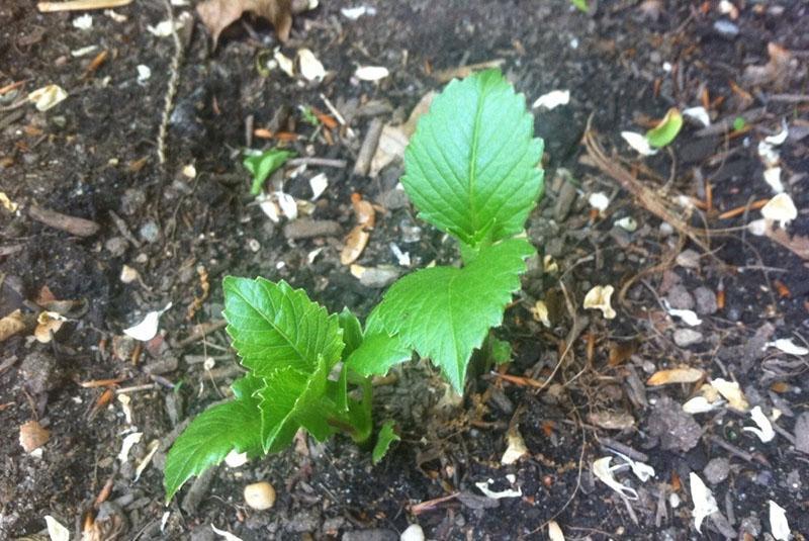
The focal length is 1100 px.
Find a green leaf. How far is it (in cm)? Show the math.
Location: (474, 161)
Opposite edges: (468, 244), (482, 72)
Size in pixels = sqrt((482 - 468)^2 + (244 - 72)^2) = 173 px
Physical size: about 5.2 cm
Distance = focal length * physical size / size in pixels = 1100 * 5.2 / 173 = 33.1 cm
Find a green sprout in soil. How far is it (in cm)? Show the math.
Location: (410, 316)
Opposite edges: (170, 498), (531, 118)
Size in pixels = sqrt((531 - 170)^2 + (498 - 118)^2) = 524 px
Physical size: about 15.4 cm
Distance = focal length * physical size / size in pixels = 1100 * 15.4 / 524 = 32.3 cm
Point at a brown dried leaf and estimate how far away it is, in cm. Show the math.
Location: (676, 376)
Opposite edges: (646, 381), (704, 372)
Size in pixels = sqrt((704 - 646)^2 + (381 - 372)^2) = 59 px
Physical size: about 2.0 cm
Distance = focal length * physical size / size in pixels = 1100 * 2.0 / 59 = 37.3 cm
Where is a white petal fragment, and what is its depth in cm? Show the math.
Location: (701, 501)
Opposite edges: (695, 473), (701, 532)
Size in pixels = sqrt((701 - 695)^2 + (532 - 473)^2) = 59 px
Physical size: about 1.9 cm
Distance = focal length * physical size / size in pixels = 1100 * 1.9 / 59 = 35.4 cm
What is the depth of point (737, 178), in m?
0.41
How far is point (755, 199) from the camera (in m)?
0.40
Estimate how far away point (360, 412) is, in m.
0.34
